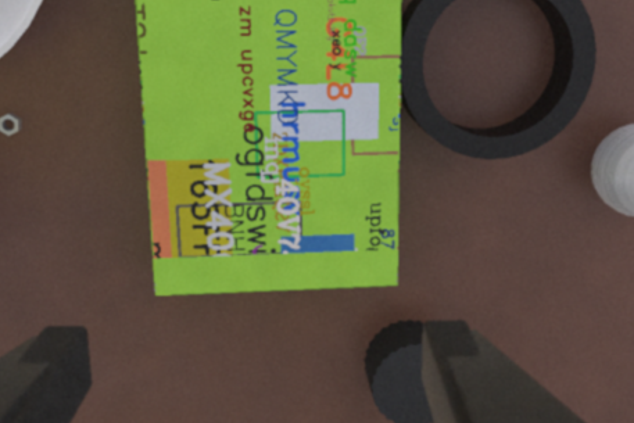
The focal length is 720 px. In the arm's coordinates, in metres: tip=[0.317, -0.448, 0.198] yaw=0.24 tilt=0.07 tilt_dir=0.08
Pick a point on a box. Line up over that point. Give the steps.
Box: at (269, 78)
Going straight down, the gripper lands at: (260, 113)
Error right in the picture ≈ 0.004 m
Error up in the picture ≈ 0.017 m
Picture right, in the arm's axes = (cos(yaw), sin(yaw)) = (cos(0.24), sin(0.24)) = (0.971, 0.238)
Picture up, in the arm's axes = (-sin(yaw), cos(yaw)) = (-0.238, 0.971)
Move = error right · picture right + error up · picture up = 0.004 · (0.971, 0.238) + 0.017 · (-0.238, 0.971) = (0.000, 0.017) m
Target = tip + move = (0.317, -0.448) + (0.000, 0.017) = (0.317, -0.431) m
Length of the move = √(0.000² + 0.017²) = 0.017 m
Already lined up (within 0.02 m)? 0.017 < 0.02, so yes
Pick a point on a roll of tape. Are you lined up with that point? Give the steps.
Roll of tape: at (559, 83)
Going straight down, the gripper lands at: (260, 113)
Error right in the picture ≈ 0.153 m
Error up in the picture ≈ 0.009 m
Picture right, in the arm's axes = (cos(yaw), sin(yaw)) = (cos(0.24), sin(0.24)) = (0.971, 0.238)
Picture up, in the arm's axes = (-sin(yaw), cos(yaw)) = (-0.238, 0.971)
Move = error right · picture right + error up · picture up = 0.153 · (0.971, 0.238) + 0.009 · (-0.238, 0.971) = (0.146, 0.045) m
Target = tip + move = (0.317, -0.448) + (0.146, 0.045) = (0.463, -0.403) m
Length of the move = √(0.146² + 0.045²) = 0.153 m
Lined up (within 0.02 m)? 0.153 ≥ 0.02, so no
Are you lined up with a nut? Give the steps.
Nut: at (3, 124)
Going straight down, the gripper lands at: (260, 113)
Error right in the picture ≈ -0.131 m
Error up in the picture ≈ -0.006 m
Picture right, in the arm's axes = (cos(yaw), sin(yaw)) = (cos(0.24), sin(0.24)) = (0.971, 0.238)
Picture up, in the arm's axes = (-sin(yaw), cos(yaw)) = (-0.238, 0.971)
Move = error right · picture right + error up · picture up = -0.131 · (0.971, 0.238) + (-0.006) · (-0.238, 0.971) = (-0.126, -0.037) m
Target = tip + move = (0.317, -0.448) + (-0.126, -0.037) = (0.191, -0.485) m
Length of the move = √((-0.126)² + (-0.037)²) = 0.131 m
Lined up (within 0.02 m)? 0.131 ≥ 0.02, so no
